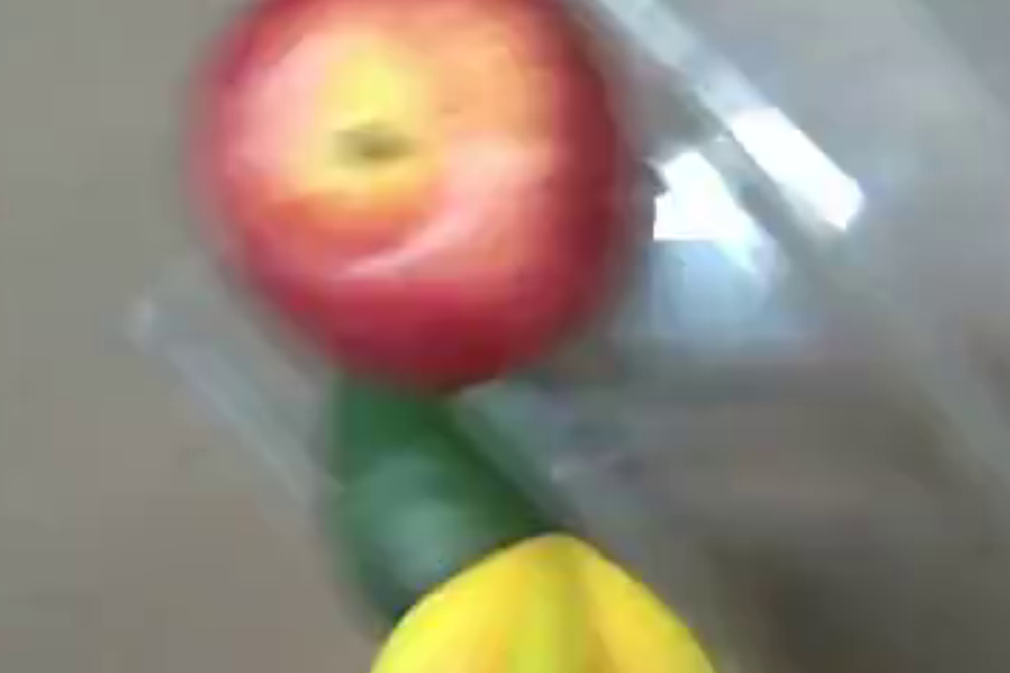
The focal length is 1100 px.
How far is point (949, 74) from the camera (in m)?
0.308
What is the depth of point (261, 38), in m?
0.178
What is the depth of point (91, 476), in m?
0.372
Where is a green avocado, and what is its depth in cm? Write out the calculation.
Pixel: (422, 501)
Opposite edges: (327, 520), (476, 438)
Apparent span = sqrt((476 - 327)^2 + (520 - 438)^2) = 170 px
Real span ≈ 4.4 cm
Distance = focal length * real span / apparent span = 1100 * 4.4 / 170 = 28.5 cm
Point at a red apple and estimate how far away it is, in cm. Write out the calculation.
Pixel: (411, 156)
Opposite edges: (216, 219), (612, 101)
Apparent span = sqrt((612 - 216)^2 + (219 - 101)^2) = 413 px
Real span ≈ 7.0 cm
Distance = focal length * real span / apparent span = 1100 * 7.0 / 413 = 18.6 cm
